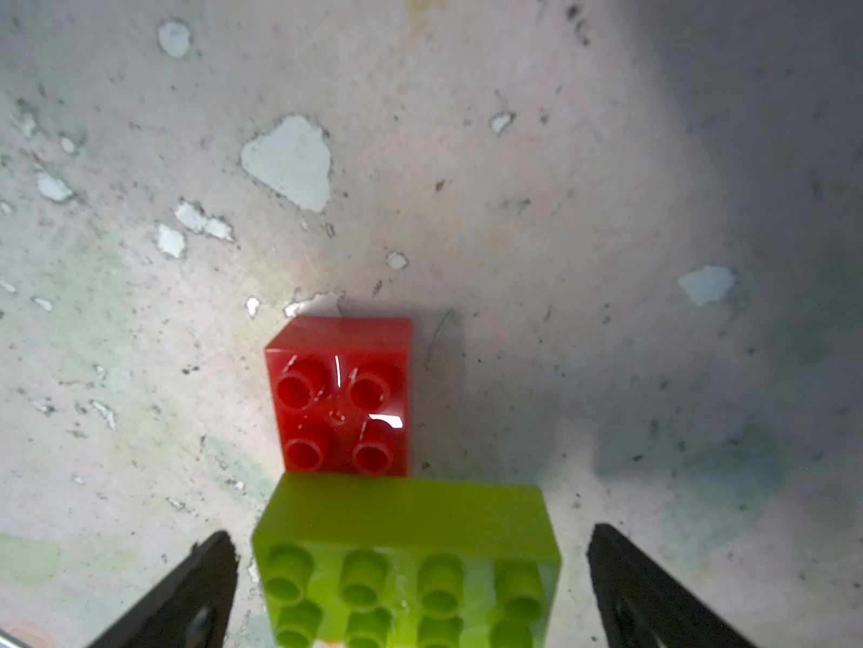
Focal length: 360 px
Best lateral move for the gripper to line up with the red brick at pixel <342, 398>: left.
Along the image's vertical axis, the red brick at pixel <342, 398> is displaced from the lime brick at pixel <406, 560> in this direction: up.
